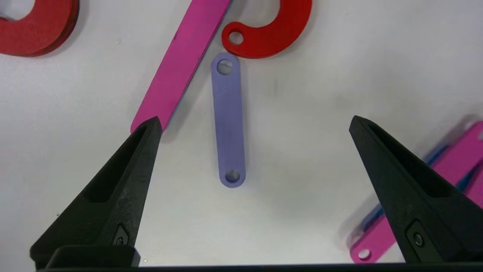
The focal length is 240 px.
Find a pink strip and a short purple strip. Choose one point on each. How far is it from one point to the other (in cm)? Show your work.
Pink strip: pixel (181, 64), depth ≈ 15.0 cm
Short purple strip: pixel (228, 121), depth ≈ 16.1 cm
Gap in the image plane ≈ 4.4 cm
Depth gap = 16.1 − 15.0 = 1.1 cm
Total distance = √(gap in the image plane² + depth gap²) = √(4.4² + 1.1²) = 4.5 cm
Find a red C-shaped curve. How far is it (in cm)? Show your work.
Pixel: (271, 33)
Opposite edges: (227, 50), (310, 12)
Apparent size = √((310 − 227)² + (50 − 12)²) = 91 px
Physical size ≈ 5.7 cm
Distance = focal length × physical size / apparent size = 240 × 5.7 / 91 = 15.0 cm
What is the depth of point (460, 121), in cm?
17.2
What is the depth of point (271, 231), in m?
0.18
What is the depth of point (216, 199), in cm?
17.4
